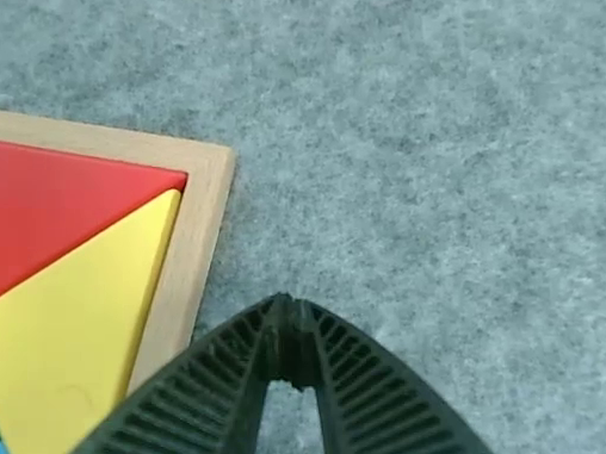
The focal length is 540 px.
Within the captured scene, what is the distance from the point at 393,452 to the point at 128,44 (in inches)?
5.83

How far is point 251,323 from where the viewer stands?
0.387 ft

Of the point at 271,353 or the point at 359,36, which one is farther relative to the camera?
the point at 359,36

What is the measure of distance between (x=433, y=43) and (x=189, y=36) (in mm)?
77

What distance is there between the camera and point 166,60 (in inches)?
6.73

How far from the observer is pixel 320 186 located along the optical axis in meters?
0.154

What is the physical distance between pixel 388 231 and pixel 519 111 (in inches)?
2.06

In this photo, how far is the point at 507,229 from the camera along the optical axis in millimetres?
145

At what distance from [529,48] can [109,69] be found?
130 mm

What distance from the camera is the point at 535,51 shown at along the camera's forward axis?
0.156 m

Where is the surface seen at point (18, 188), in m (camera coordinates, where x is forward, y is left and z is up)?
(0.156, 0.080, 0.011)

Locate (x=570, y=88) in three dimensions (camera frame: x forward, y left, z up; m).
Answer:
(0.152, -0.078, 0.040)

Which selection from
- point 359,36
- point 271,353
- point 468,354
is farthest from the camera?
point 359,36

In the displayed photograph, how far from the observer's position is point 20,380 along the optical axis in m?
0.142

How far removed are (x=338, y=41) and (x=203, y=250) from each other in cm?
7.7

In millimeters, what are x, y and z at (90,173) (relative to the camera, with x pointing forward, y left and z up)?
(155, 60, 15)

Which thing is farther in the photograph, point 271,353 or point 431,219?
point 431,219

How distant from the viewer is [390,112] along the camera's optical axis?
0.517 feet

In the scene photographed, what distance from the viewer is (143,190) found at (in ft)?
0.497

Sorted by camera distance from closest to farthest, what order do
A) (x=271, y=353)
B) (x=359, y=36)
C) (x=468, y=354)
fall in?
(x=271, y=353) → (x=468, y=354) → (x=359, y=36)

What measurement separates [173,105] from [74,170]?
3.5cm

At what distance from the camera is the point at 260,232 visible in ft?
0.502

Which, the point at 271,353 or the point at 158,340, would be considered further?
the point at 158,340
